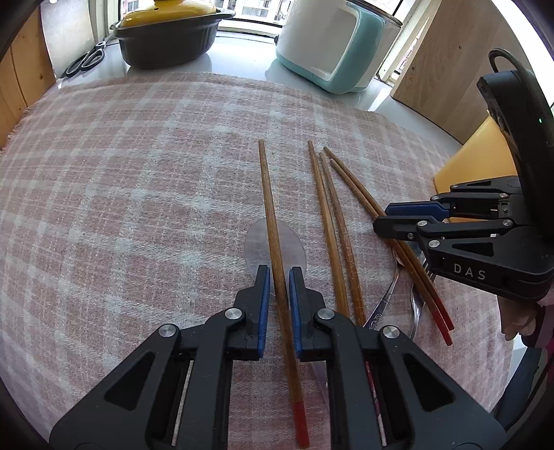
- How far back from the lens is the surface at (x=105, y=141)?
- Approx. 13.8 cm
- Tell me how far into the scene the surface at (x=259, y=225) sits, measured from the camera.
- Approx. 14.4 cm
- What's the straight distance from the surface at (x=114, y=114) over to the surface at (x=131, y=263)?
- Approx. 16.3 cm
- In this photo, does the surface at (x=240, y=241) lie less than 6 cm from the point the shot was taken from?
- No
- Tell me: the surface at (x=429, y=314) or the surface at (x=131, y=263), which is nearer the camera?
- The surface at (x=131, y=263)
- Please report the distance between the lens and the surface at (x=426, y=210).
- Approx. 13.5 cm
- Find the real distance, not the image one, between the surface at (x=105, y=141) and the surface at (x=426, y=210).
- Approx. 28.0 cm
